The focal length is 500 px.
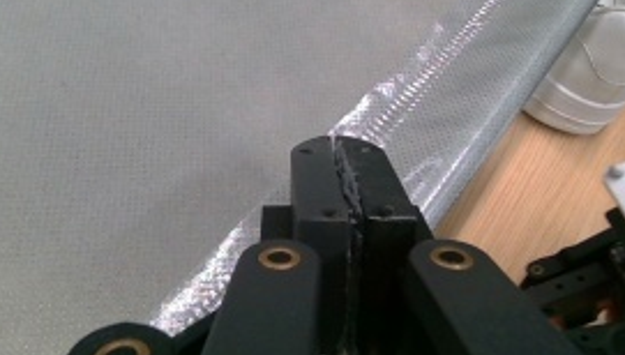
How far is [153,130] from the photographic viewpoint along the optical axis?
137mm

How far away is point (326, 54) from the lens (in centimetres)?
16.7

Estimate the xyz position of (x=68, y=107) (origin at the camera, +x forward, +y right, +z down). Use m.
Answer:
(0.134, -0.068, -0.019)

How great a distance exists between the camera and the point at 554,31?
15.6 cm

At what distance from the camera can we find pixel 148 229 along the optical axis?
11.7 centimetres

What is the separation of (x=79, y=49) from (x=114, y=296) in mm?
84

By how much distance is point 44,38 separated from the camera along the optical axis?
0.486ft

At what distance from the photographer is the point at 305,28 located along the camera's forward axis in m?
0.172

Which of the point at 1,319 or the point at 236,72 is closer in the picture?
the point at 1,319

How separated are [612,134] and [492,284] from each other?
41.2 centimetres

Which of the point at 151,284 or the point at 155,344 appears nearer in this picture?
the point at 155,344

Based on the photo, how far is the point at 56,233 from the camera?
110 mm

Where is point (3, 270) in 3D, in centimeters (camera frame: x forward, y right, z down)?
(10.1, -6.5, 2.0)

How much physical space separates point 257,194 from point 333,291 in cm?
5.2

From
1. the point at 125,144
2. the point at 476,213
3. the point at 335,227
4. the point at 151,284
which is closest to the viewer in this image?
the point at 335,227

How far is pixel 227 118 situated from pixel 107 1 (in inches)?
2.43

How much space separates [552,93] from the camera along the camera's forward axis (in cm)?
37.7

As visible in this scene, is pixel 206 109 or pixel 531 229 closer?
pixel 206 109

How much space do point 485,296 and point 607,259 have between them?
8.22 inches

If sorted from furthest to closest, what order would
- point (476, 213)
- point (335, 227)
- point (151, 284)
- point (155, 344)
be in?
point (476, 213)
point (151, 284)
point (335, 227)
point (155, 344)

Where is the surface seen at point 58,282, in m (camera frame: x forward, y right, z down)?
(0.103, -0.054, 0.022)

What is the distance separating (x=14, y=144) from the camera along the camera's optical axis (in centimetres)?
12.2

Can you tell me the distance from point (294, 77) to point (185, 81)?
0.113ft
